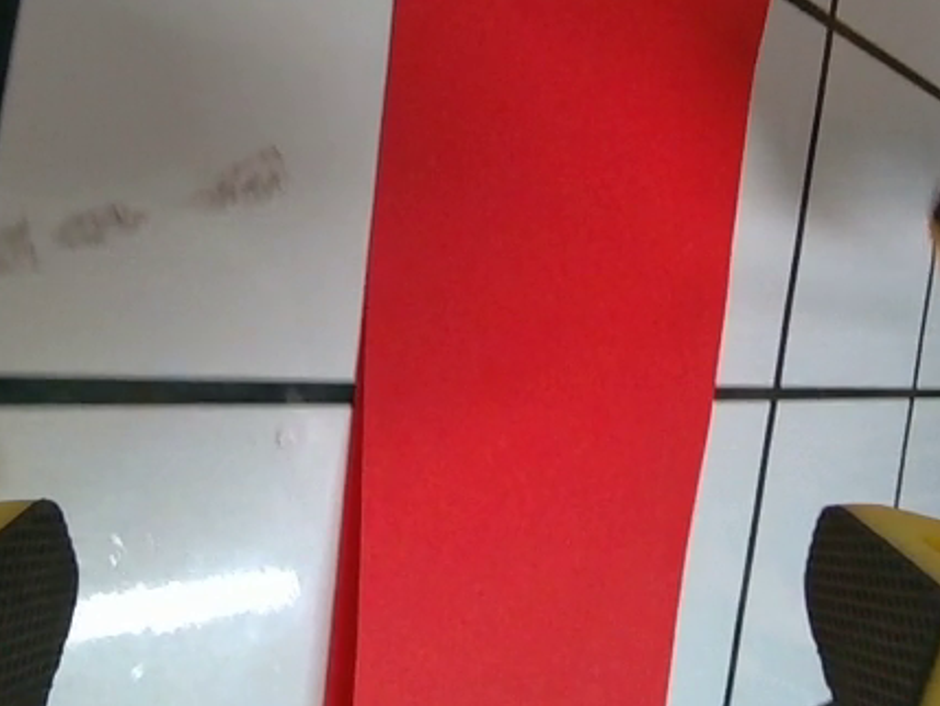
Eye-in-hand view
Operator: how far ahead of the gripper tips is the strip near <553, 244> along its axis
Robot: 7.8 cm
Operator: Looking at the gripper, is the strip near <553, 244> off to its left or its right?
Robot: right
